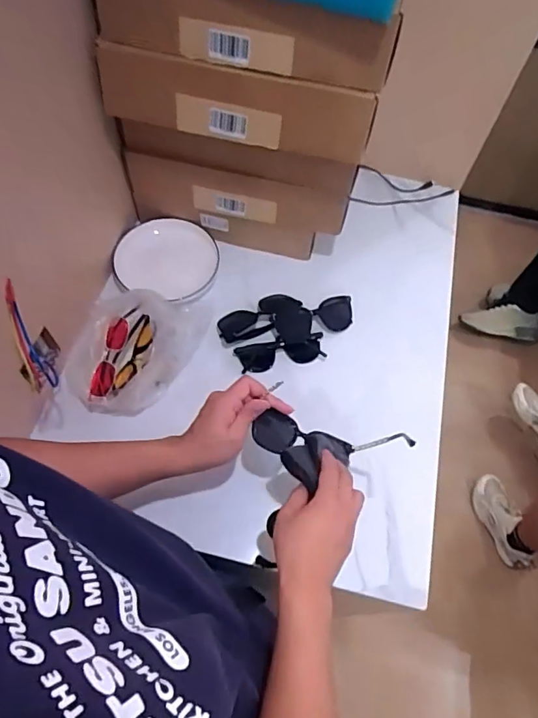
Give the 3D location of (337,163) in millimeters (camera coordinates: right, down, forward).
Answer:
(92, -262, 663)

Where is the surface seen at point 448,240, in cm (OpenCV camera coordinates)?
(33.3, -22.0, 92.0)

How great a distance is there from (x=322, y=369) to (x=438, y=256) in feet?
1.02

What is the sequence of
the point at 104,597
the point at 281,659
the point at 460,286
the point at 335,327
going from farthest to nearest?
the point at 460,286, the point at 335,327, the point at 281,659, the point at 104,597

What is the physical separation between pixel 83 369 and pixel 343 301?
0.43 m

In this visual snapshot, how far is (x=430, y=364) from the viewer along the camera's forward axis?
2.519 feet

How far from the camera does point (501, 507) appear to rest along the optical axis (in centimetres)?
151.3

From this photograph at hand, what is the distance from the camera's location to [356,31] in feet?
1.71

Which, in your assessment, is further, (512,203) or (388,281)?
(512,203)

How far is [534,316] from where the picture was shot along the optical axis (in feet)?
5.94

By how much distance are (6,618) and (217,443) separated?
0.33 m

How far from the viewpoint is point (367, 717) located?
50.83 inches

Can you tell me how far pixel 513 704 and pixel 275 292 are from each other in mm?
1340

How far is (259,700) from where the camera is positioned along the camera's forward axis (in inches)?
16.87

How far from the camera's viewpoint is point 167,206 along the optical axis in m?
0.84

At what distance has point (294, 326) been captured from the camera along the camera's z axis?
80.5 centimetres

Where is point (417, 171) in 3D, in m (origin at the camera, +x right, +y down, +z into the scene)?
(0.299, -0.378, 0.999)

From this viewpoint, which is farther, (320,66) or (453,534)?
(453,534)

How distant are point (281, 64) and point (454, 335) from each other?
1.54 metres

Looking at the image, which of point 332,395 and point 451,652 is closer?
point 332,395

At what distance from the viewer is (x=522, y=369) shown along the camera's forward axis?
180.2 centimetres

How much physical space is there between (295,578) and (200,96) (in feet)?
1.90

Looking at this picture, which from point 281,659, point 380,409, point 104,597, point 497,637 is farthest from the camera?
point 497,637
